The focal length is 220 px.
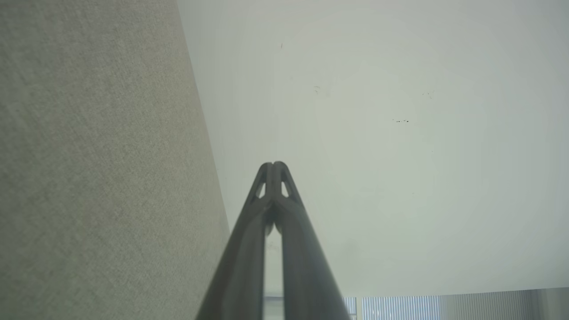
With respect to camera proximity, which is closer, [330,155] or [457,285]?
[330,155]

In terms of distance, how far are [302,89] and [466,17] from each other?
40.4 cm

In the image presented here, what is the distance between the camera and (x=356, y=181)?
747 millimetres

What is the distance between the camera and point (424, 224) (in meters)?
0.86

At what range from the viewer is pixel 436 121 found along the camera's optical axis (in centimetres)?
62.0

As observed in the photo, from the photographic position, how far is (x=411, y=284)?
985 millimetres

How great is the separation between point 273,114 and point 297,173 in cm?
22.4

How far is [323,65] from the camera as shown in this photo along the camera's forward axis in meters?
0.54

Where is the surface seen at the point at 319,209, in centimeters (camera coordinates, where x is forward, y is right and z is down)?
(82.5, 13.8, 21.4)

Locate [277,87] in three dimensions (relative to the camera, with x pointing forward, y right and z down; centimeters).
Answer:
(56.6, -1.5, -17.1)

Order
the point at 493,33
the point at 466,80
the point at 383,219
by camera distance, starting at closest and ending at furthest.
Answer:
the point at 493,33 → the point at 466,80 → the point at 383,219

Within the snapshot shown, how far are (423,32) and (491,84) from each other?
10.20 inches

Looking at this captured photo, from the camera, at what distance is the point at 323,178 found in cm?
74.0

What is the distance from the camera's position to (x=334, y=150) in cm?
67.8

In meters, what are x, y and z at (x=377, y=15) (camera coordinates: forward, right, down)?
(0.473, 0.210, -0.305)

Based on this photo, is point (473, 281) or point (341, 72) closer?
point (341, 72)

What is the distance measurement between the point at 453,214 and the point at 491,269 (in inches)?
15.73

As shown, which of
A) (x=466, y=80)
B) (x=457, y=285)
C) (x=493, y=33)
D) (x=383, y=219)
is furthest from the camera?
(x=457, y=285)

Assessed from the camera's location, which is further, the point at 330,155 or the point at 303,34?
the point at 330,155

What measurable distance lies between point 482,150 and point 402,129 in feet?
0.95

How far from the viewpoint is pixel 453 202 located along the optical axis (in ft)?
2.60

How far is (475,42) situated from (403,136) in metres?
0.28

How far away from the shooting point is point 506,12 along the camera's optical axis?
459mm
